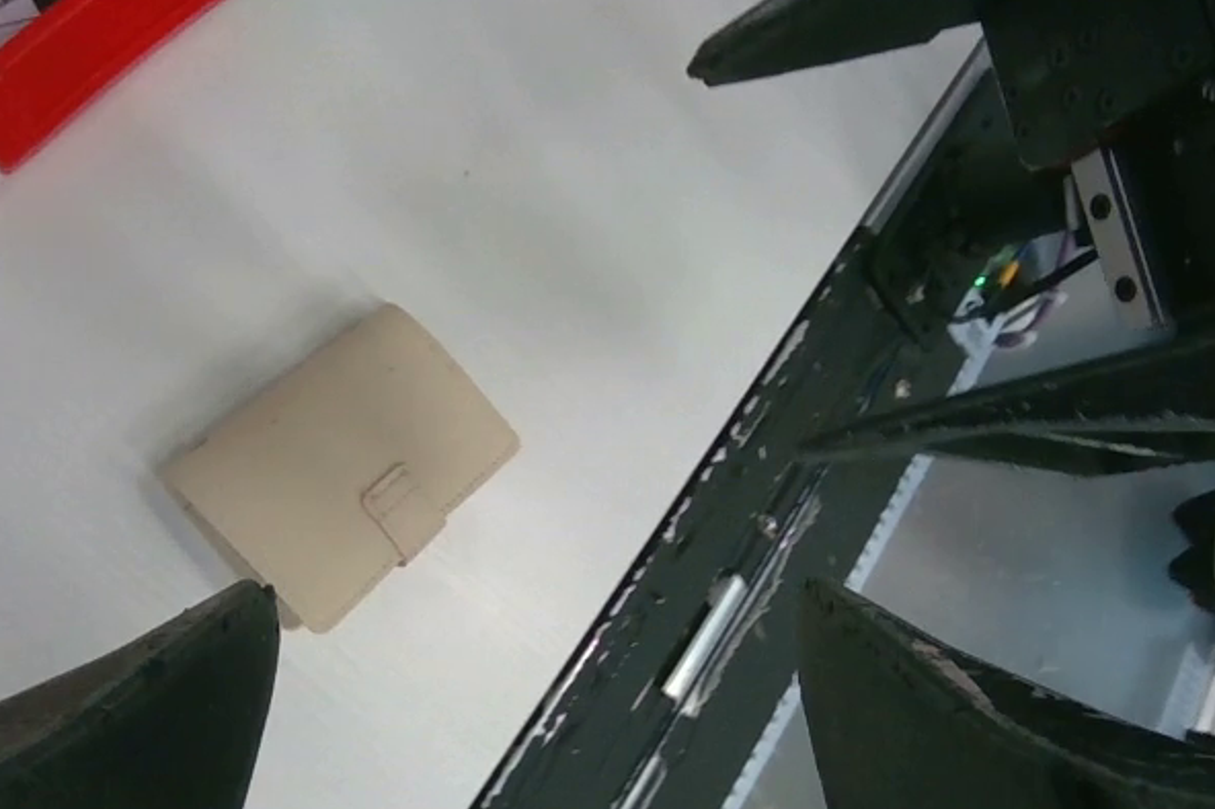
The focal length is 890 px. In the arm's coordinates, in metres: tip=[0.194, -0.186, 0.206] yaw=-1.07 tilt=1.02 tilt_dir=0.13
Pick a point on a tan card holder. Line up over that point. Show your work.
Tan card holder: at (321, 483)
Spot straight below the gripper: (281, 558)
Error right in the picture ≈ 0.014 m
Error up in the picture ≈ 0.025 m
Picture right, in the arm's axes = (cos(yaw), sin(yaw)) = (cos(-1.07), sin(-1.07)) = (0.480, -0.877)
Picture up, in the arm's axes = (-sin(yaw), cos(yaw)) = (0.877, 0.480)
Move = error right * picture right + error up * picture up = 0.014 * (0.480, -0.877) + 0.025 * (0.877, 0.480) = (0.029, 0.000) m
Target = tip + move = (0.194, -0.186) + (0.029, 0.000) = (0.223, -0.186) m
Distance to move = sqrt(0.029^2 + 0.000^2) = 0.029 m
Lined up to begin with (within 0.02 m)? 0.029 >= 0.02, so no
